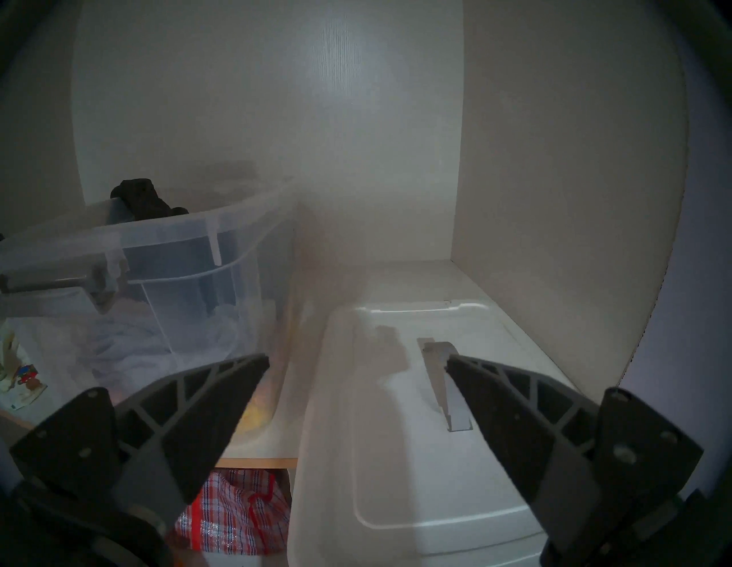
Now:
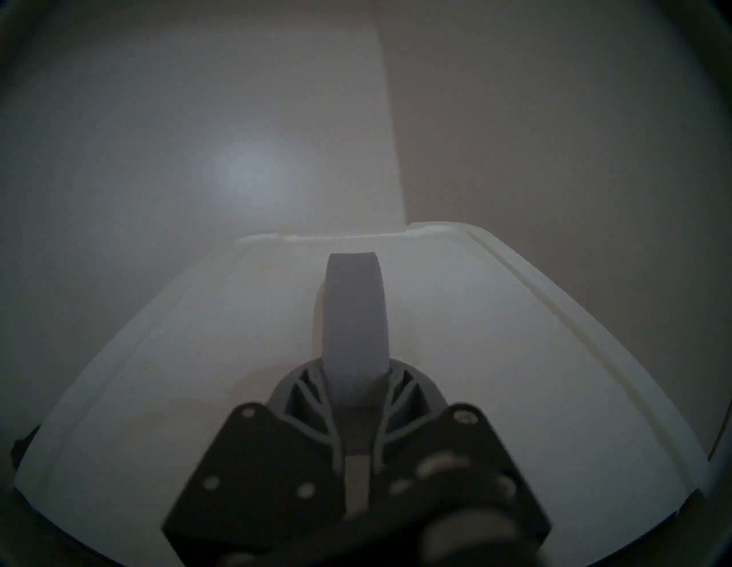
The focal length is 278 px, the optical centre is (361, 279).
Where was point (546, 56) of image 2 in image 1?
out of view
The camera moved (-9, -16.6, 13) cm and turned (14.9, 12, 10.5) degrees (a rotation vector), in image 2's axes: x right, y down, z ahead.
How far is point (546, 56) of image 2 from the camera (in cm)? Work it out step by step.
In image 1: out of view, so can't triangulate
Estimated depth ~ 40.0 cm
